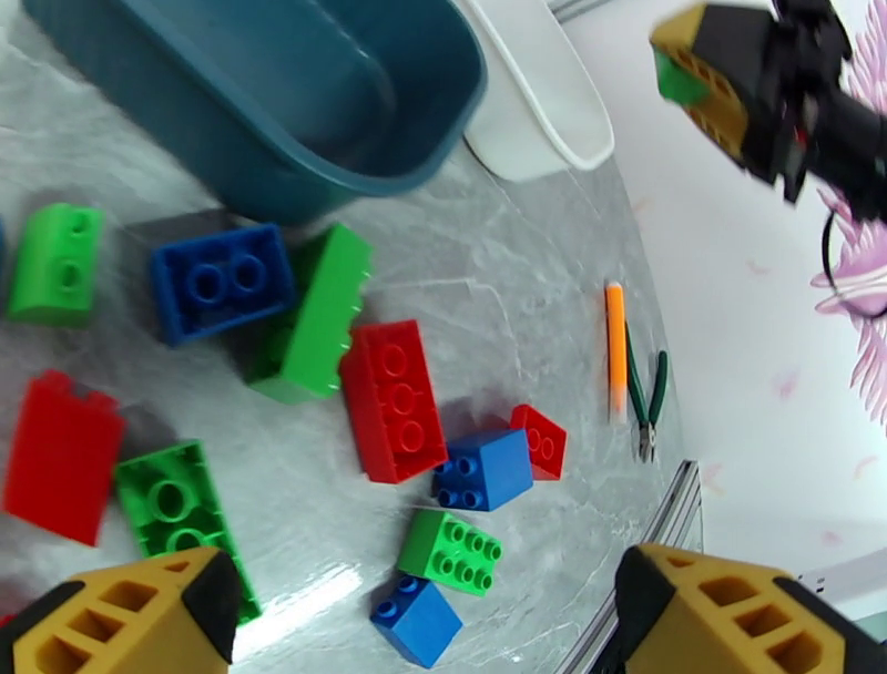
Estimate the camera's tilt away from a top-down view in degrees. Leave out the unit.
48
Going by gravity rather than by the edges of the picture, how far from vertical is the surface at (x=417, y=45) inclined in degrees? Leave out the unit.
5
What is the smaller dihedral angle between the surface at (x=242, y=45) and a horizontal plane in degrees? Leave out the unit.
1
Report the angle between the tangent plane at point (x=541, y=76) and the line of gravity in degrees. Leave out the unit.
6
